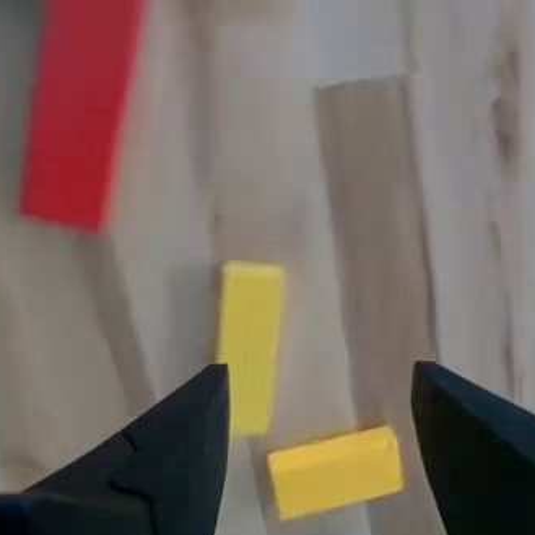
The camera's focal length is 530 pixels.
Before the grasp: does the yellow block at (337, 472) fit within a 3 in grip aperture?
Yes
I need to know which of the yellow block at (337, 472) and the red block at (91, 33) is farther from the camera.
The yellow block
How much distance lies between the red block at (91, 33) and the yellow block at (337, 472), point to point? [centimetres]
20.4 cm
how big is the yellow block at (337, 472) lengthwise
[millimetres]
60 mm
